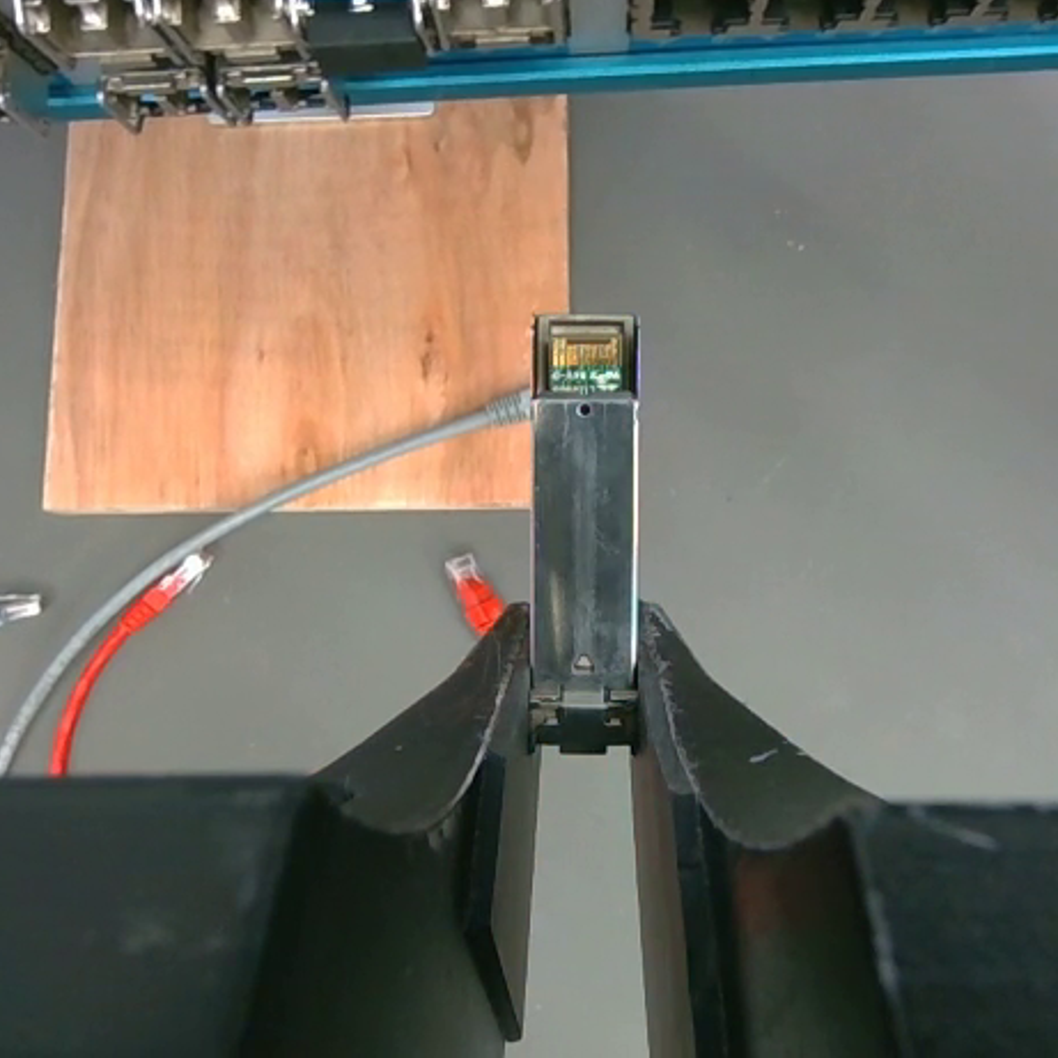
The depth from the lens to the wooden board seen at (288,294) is 38.2 centimetres.
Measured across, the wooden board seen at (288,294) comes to 15.3 centimetres.
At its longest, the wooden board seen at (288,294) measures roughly 22.3 centimetres.
